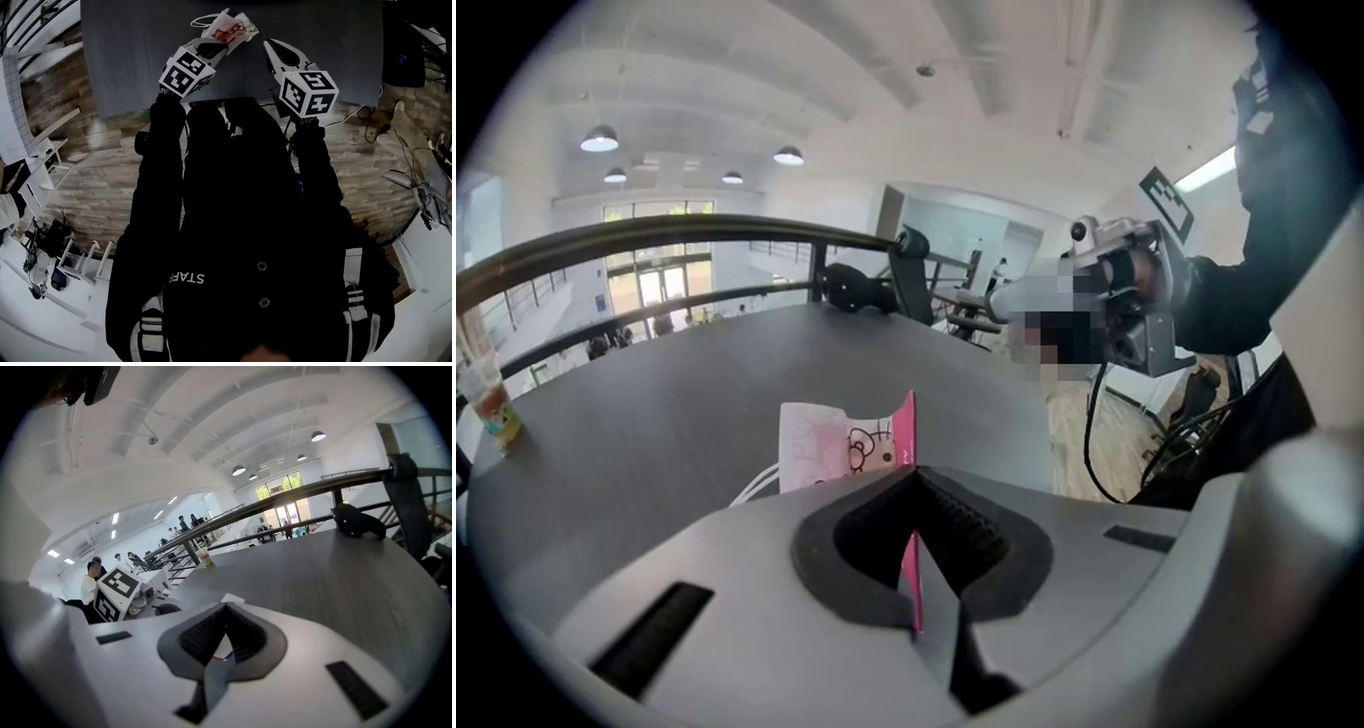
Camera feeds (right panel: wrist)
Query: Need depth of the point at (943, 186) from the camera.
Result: Approx. 331.2 cm.
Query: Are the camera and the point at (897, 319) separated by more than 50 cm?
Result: Yes.
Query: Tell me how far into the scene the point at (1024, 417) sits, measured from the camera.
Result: Approx. 41.0 cm.
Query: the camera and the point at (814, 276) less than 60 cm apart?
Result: No.
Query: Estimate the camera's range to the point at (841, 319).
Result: Approx. 63.7 cm.
